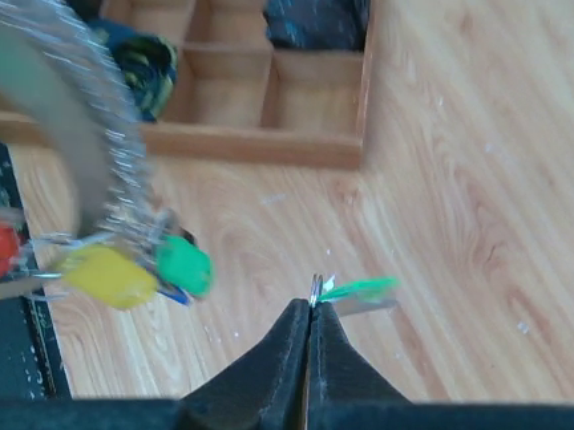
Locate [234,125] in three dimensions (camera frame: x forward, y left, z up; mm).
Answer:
(495, 48, 83)

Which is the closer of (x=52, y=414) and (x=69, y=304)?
(x=52, y=414)

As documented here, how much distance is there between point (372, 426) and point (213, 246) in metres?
0.43

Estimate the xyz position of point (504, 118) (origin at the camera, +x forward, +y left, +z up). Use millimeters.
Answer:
(471, -203, 90)

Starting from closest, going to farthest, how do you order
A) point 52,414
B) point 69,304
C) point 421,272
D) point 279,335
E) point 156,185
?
point 52,414 → point 279,335 → point 421,272 → point 69,304 → point 156,185

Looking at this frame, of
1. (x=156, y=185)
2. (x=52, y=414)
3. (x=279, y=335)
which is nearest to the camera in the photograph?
(x=52, y=414)

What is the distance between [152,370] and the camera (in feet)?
1.37

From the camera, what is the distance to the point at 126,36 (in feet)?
1.50

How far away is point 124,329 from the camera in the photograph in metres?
0.44

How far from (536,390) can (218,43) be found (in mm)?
432

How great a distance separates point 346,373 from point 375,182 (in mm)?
383

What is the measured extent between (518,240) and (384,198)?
0.395ft

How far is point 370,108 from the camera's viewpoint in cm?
49.3

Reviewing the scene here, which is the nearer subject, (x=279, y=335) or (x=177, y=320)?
(x=279, y=335)

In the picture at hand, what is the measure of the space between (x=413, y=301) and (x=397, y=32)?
27.9cm

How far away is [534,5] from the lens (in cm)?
51.9

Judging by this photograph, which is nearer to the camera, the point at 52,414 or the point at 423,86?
the point at 52,414

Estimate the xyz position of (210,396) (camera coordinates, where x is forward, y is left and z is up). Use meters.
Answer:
(0.079, 0.012, -0.028)

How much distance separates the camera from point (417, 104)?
0.49m

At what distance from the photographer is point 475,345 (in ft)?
1.29

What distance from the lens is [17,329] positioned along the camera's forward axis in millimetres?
447

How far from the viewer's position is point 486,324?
39.9 cm

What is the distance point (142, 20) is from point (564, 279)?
1.561 ft
